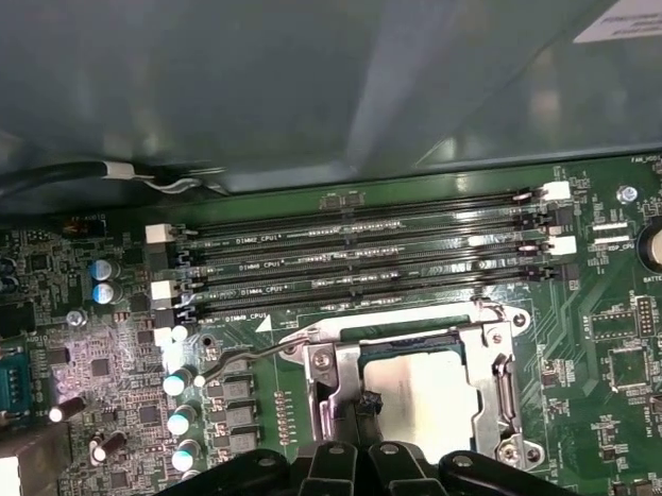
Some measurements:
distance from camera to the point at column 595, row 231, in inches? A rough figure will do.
7 inches
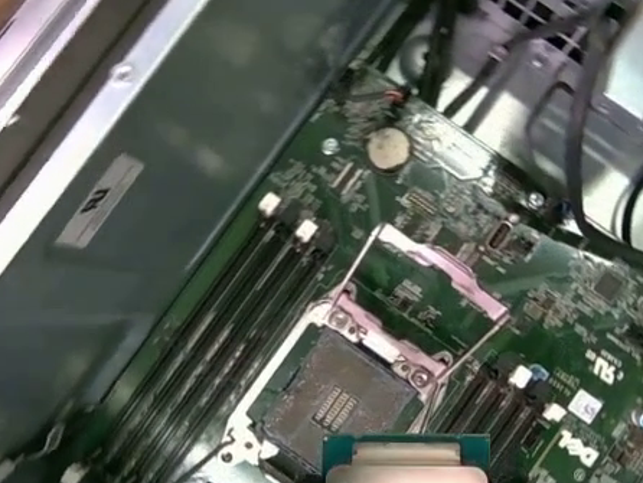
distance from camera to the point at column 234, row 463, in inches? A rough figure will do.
10 inches
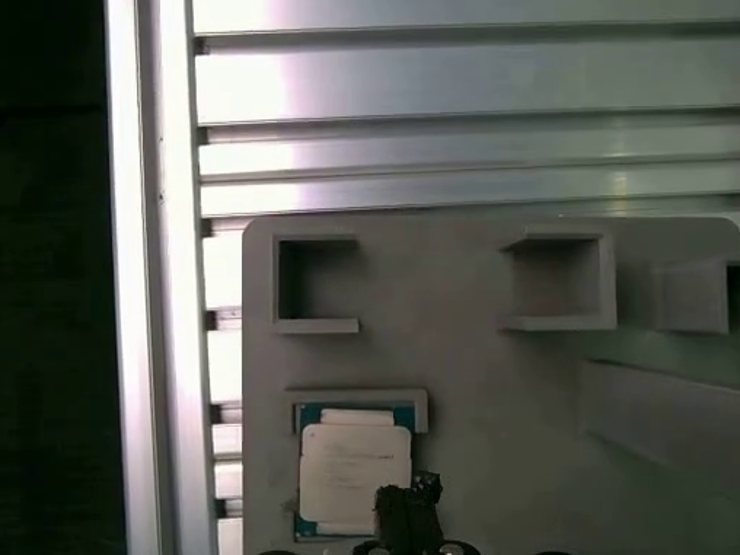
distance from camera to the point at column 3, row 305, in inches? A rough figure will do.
41 inches
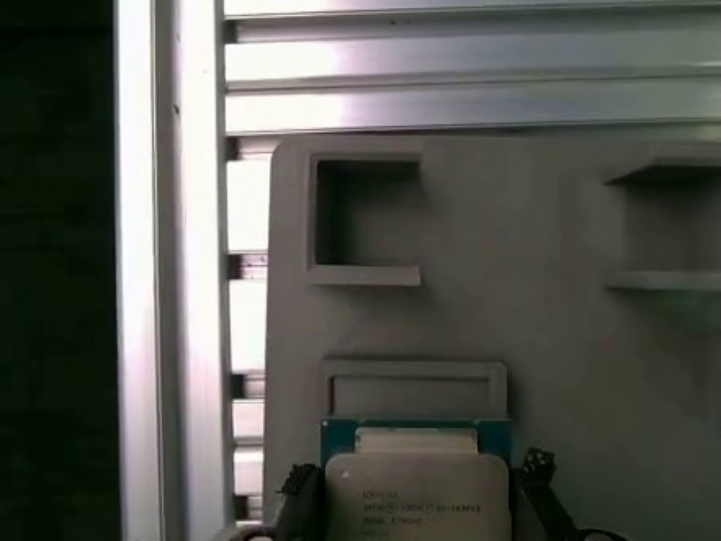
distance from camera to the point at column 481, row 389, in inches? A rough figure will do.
8 inches
